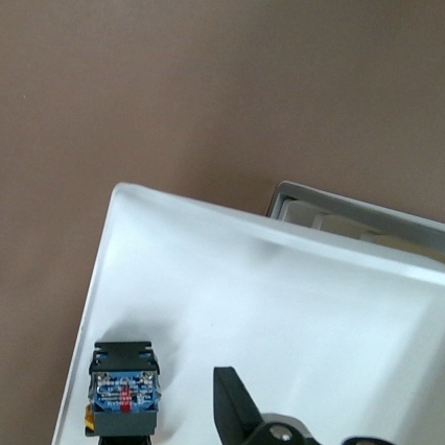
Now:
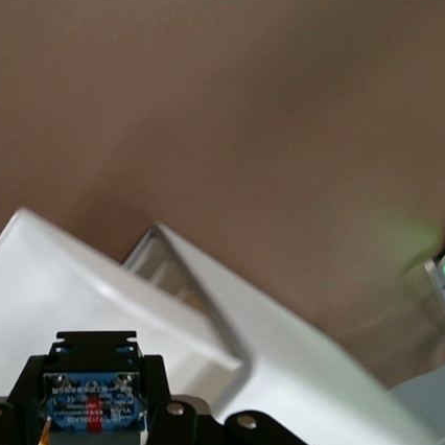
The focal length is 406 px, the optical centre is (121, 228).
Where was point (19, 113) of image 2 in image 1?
[94, 120]
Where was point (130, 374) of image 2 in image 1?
moved
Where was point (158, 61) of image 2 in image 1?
[225, 4]
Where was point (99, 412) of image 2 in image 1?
moved
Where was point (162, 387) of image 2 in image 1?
on the gripper
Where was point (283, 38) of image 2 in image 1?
out of view
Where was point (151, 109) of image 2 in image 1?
[235, 60]
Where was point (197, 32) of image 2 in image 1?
out of view
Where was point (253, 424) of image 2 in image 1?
on the gripper
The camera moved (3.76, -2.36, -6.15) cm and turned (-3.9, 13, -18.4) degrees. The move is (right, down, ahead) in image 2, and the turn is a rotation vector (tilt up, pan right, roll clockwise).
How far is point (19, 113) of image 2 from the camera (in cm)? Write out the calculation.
Same point in image 1: (94, 120)
Lens distortion: small
Corrected for the turn = (94, 120) rotated by (3.9, -13, 18.4) degrees = (41, 68)
Parallax in y = 68 - 113 = -45 px
Pixels from centre = 68 - 228 = -160 px
Depth = (focal length × move down - pixels from centre × move ahead) / parallax = (406 × (-2.36) - (-160) × (-6.15)) / (-45) = (-958.16 - 984) / (-45) = -1942.16 / (-45) = 43.2 cm
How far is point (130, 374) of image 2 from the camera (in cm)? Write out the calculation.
Same point in image 1: it moved, so can't triangulate
Depth ≈ 13.5 cm
